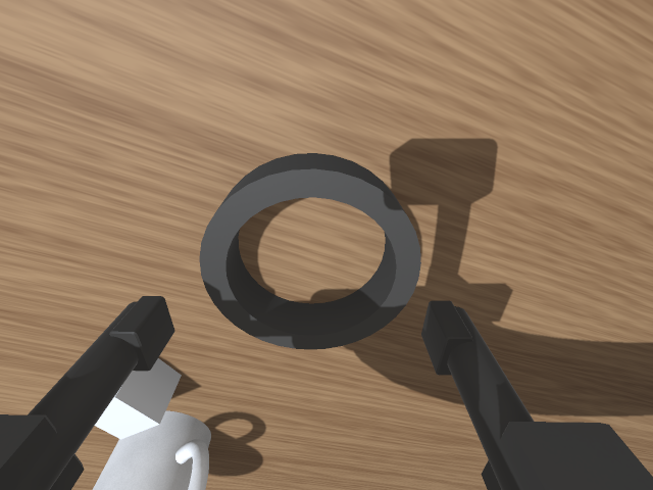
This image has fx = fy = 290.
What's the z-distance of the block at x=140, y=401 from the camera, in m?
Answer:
0.168 meters
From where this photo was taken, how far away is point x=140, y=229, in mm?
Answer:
141 millimeters
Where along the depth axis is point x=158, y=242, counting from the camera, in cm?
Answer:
14.6 centimeters
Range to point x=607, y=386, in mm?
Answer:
225 millimeters
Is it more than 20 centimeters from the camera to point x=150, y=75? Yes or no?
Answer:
no
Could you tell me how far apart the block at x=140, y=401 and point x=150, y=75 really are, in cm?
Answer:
17.1 centimeters
